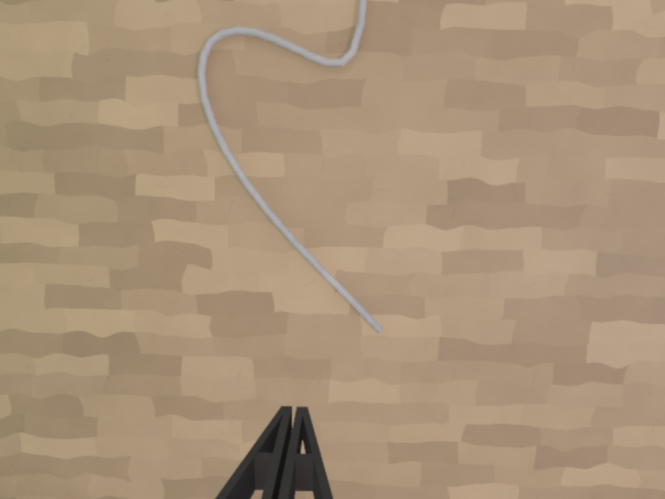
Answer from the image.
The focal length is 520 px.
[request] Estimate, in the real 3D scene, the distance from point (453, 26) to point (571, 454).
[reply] The vector from point (453, 26) to point (571, 454) has a length of 335 mm.
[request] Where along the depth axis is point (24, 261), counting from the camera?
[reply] Point (24, 261) is at a depth of 386 mm.
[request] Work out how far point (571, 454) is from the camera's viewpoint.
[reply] Relative to the camera, point (571, 454) sits at a depth of 409 mm.
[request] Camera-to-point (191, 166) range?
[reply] In this image, the depth of point (191, 166) is roughly 376 mm.
